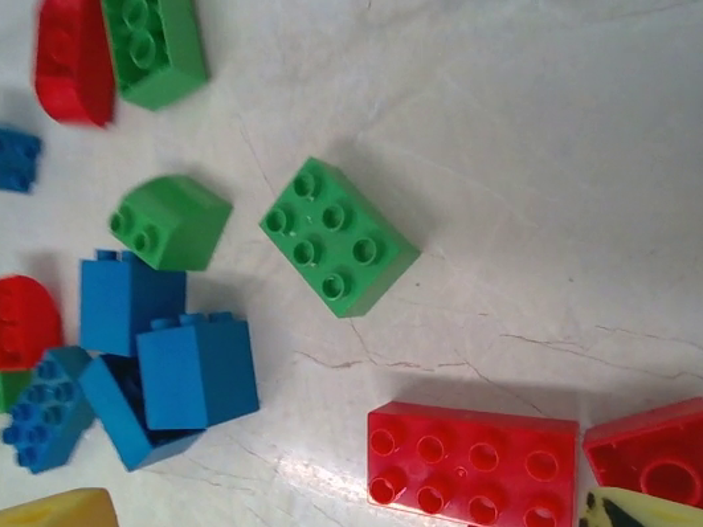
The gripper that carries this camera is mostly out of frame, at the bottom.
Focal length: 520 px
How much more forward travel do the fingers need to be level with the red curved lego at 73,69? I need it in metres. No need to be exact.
About 0.19 m.
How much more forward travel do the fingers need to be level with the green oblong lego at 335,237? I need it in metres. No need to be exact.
About 0.10 m.
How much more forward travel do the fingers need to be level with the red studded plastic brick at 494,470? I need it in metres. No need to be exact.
About 0.05 m.
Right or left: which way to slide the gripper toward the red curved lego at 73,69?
Left.
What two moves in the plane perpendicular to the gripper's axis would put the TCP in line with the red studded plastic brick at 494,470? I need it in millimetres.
44 mm to the right; 36 mm down.
